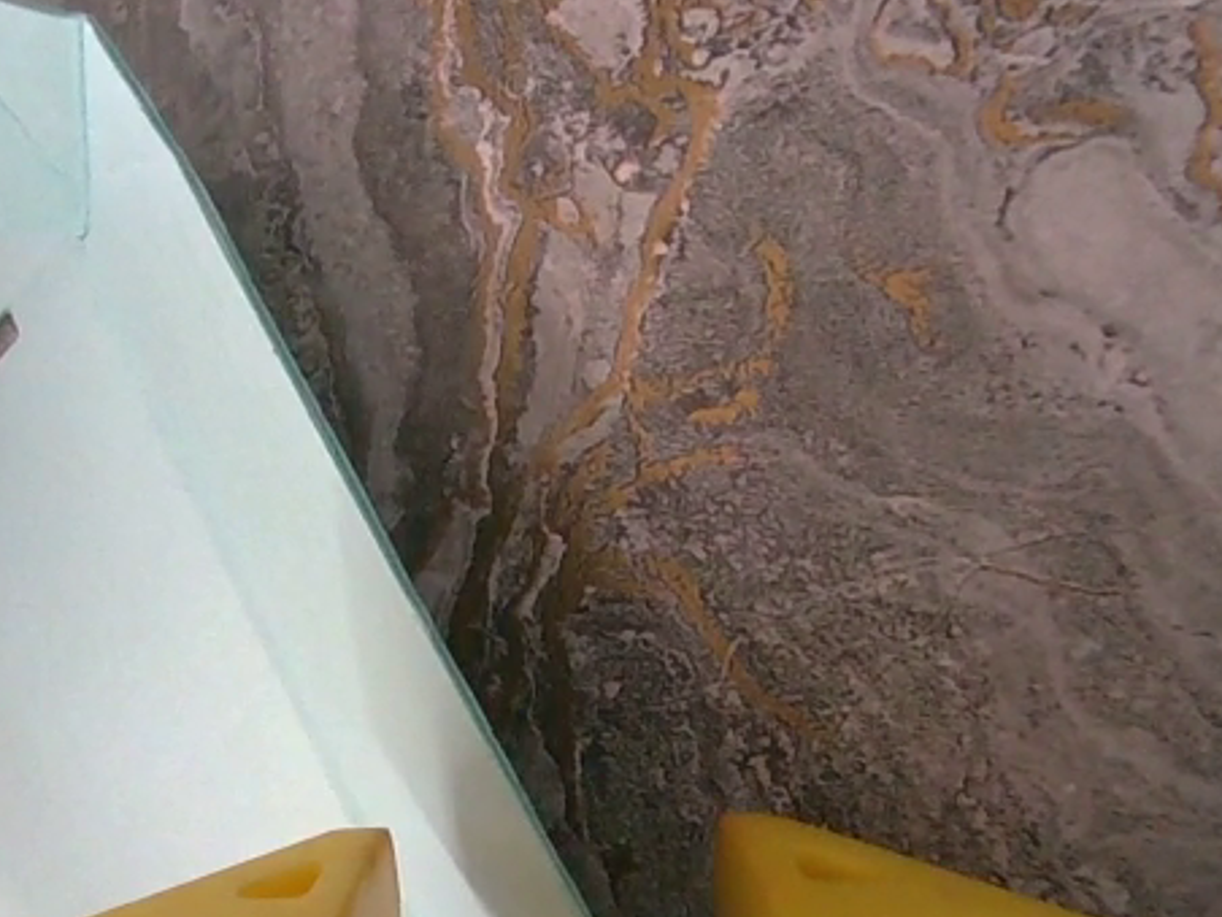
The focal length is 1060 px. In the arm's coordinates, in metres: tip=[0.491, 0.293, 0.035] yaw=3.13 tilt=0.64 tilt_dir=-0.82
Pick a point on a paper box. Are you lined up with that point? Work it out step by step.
Paper box: at (82, 715)
Spot straight below the gripper: (622, 823)
Offset right in the image ≈ -0.079 m
Offset up in the image ≈ 0.004 m
Image right, in the arm's axes = (cos(yaw), sin(yaw)) = (cos(3.13), sin(3.13)) = (-1.000, 0.012)
Image up, in the arm's axes = (-sin(yaw), cos(yaw)) = (-0.012, -1.000)
Move = offset right * image right + offset up * image up = -0.079 * (-1.000, 0.012) + 0.004 * (-0.012, -1.000) = (0.079, -0.005) m
Target = tip + move = (0.491, 0.293) + (0.079, -0.005) = (0.570, 0.288) m
Distance to move = sqrt(0.079^2 + (-0.005)^2) = 0.079 m
Lined up (within 0.02 m)? 0.079 >= 0.02, so no
